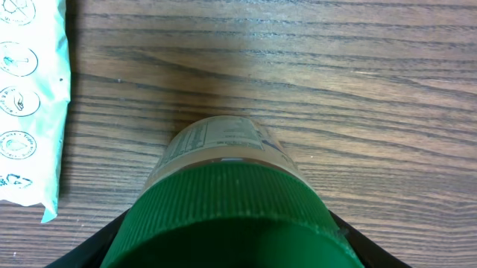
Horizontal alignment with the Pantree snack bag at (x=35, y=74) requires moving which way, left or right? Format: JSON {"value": "left"}
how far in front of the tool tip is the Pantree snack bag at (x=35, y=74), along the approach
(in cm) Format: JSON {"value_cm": 2.4}
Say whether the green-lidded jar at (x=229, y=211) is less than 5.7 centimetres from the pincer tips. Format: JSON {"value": true}
